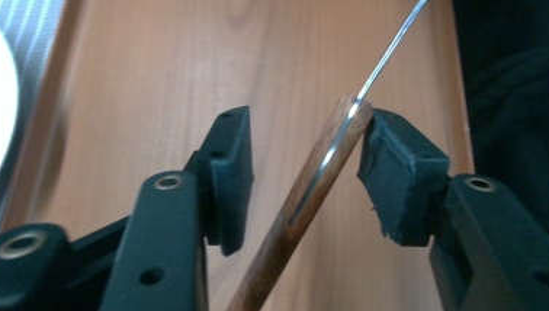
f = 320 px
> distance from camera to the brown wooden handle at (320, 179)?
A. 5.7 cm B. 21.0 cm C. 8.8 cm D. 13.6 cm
C
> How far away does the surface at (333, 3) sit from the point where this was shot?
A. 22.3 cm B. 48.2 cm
A
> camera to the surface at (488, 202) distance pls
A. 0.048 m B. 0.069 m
B
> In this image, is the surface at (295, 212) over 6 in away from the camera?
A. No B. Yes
A
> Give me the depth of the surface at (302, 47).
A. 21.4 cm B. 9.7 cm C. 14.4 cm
A
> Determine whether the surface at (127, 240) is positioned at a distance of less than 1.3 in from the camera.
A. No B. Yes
A
